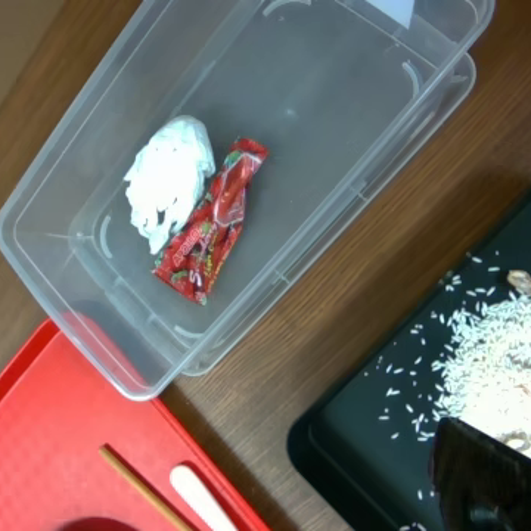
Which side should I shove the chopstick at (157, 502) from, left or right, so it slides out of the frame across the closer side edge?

right

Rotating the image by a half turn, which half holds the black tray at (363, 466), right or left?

left

